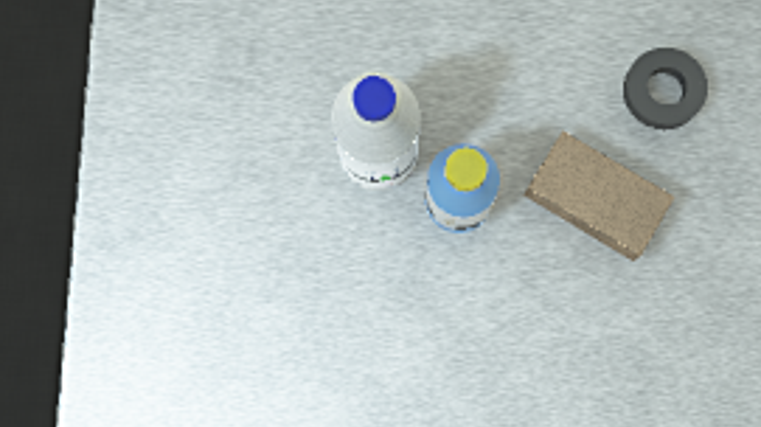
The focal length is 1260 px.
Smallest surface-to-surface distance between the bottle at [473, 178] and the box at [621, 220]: 26 mm
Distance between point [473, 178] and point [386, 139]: 69 mm
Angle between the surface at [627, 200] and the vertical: 90 deg
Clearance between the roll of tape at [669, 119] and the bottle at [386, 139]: 178 mm
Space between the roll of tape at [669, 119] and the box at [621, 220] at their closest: 49 mm
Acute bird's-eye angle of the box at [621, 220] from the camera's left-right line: 32 deg
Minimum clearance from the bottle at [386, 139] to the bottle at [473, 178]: 17 mm
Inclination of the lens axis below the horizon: 80 deg
